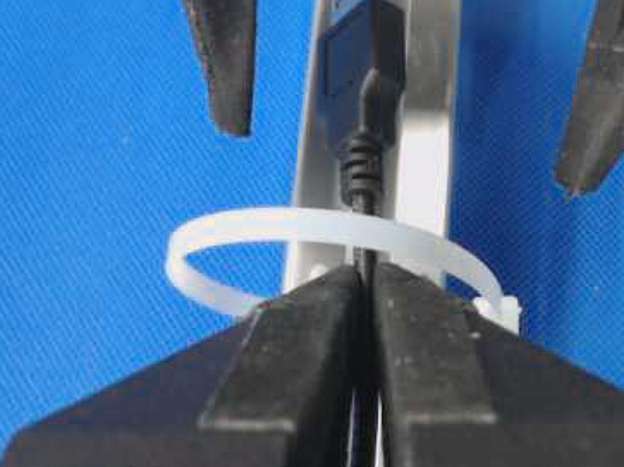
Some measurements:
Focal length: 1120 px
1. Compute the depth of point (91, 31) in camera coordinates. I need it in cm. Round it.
26 cm
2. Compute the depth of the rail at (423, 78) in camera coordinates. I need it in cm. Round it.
22 cm
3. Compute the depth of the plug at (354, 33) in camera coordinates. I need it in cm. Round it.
16 cm
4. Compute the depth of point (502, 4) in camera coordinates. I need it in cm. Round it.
26 cm
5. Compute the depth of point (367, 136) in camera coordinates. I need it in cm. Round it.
15 cm
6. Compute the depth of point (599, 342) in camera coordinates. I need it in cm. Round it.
23 cm
